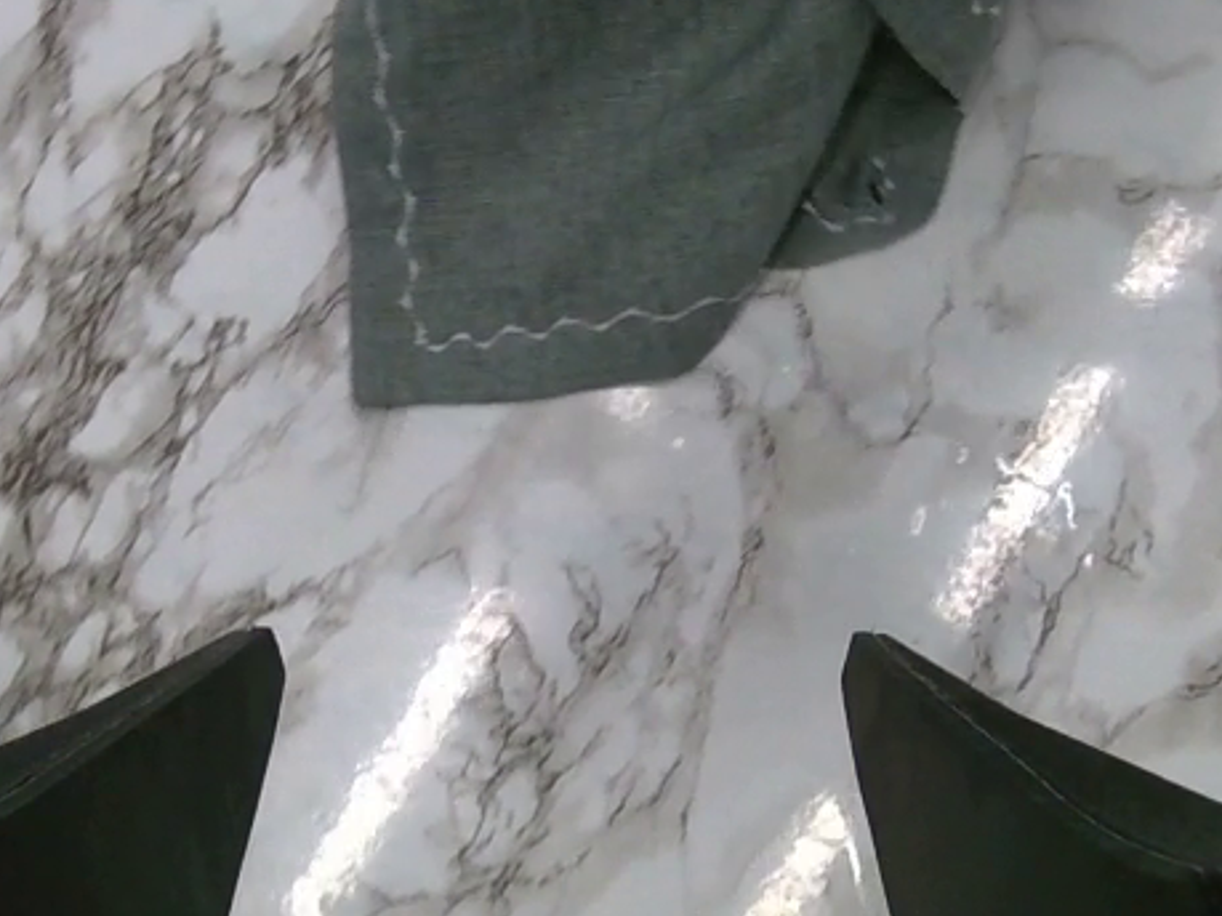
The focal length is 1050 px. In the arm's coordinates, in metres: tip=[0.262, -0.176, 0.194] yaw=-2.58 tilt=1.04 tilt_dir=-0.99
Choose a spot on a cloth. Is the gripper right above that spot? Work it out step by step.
Cloth: pixel (621, 97)
Going straight down, the gripper lands at: (597, 684)
Error right in the image ~ 0.009 m
Error up in the image ~ 0.174 m
Image right, in the arm's axes = (cos(yaw), sin(yaw)) = (cos(-2.58), sin(-2.58)) = (-0.846, -0.533)
Image up, in the arm's axes = (-sin(yaw), cos(yaw)) = (0.533, -0.846)
Move = error right * image right + error up * image up = 0.009 * (-0.846, -0.533) + 0.174 * (0.533, -0.846) = (0.085, -0.152) m
Target = tip + move = (0.262, -0.176) + (0.085, -0.152) = (0.347, -0.328) m
Distance to move = sqrt(0.085**2 + (-0.152)**2) = 0.174 m
Lined up (within 0.02 m)? 0.174 >= 0.02, so no
